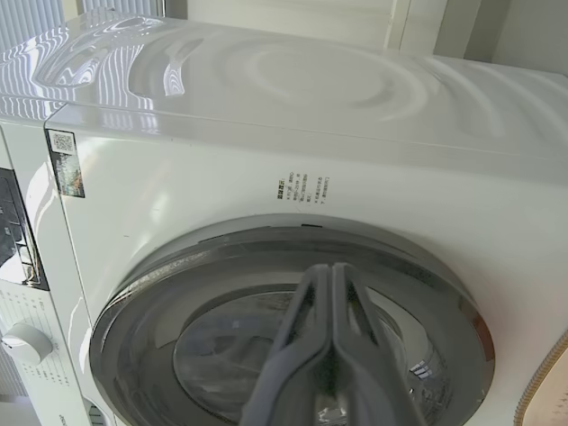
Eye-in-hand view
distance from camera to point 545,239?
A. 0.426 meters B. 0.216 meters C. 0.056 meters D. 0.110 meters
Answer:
A
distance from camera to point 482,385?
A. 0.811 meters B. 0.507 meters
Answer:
B
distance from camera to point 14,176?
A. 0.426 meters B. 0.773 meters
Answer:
A
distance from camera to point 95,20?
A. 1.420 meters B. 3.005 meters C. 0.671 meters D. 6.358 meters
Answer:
C
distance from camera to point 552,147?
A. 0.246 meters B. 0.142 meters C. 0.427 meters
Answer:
C
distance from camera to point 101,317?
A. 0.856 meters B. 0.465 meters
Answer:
B
